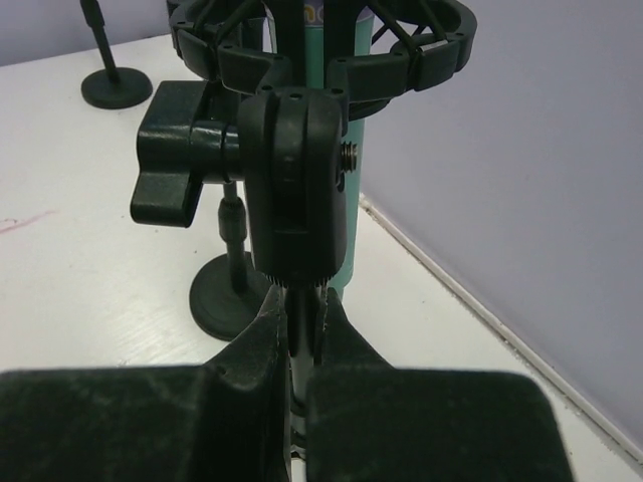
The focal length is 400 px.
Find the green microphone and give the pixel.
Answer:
(351,181)

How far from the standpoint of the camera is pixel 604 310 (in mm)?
360

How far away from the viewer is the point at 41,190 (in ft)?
1.666

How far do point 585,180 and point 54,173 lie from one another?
0.619 meters

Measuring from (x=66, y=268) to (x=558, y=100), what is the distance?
0.516m

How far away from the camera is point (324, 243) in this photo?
0.092 meters

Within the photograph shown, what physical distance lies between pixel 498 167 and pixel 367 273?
0.190 meters

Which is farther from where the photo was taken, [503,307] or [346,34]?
[503,307]

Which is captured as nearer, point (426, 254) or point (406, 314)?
point (406, 314)

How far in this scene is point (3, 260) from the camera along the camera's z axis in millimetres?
439

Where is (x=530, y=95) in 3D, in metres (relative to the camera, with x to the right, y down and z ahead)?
(0.173, -0.124, 0.328)

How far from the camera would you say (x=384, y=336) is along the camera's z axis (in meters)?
0.432

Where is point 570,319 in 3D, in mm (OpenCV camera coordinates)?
(248, 77, 393)

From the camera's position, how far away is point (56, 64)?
69.2 centimetres

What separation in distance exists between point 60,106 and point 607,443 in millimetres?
845

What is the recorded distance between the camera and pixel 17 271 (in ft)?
1.416

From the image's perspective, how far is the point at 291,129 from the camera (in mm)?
82

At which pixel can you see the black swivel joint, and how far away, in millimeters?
(296, 191), 85 millimeters

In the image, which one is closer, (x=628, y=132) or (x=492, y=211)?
(x=628, y=132)
